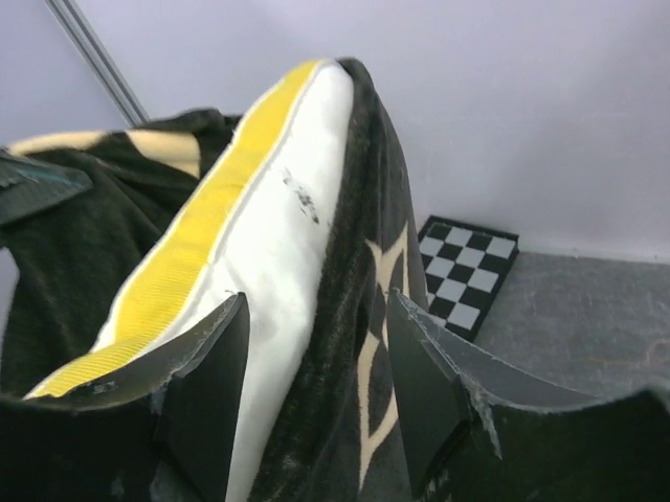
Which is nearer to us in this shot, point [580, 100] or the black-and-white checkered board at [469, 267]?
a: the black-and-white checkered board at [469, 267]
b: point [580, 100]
b: point [580, 100]
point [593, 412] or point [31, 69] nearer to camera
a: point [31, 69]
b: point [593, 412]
b: point [593, 412]
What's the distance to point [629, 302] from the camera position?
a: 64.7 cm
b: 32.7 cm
a: 64.7 cm
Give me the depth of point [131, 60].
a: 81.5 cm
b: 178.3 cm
a: 81.5 cm
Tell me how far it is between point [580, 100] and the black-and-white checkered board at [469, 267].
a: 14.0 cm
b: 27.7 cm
b: 27.7 cm
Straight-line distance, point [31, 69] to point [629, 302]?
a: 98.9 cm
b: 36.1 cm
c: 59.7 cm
a: 98.9 cm
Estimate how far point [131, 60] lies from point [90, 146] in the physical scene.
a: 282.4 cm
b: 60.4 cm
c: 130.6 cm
b: 60.4 cm
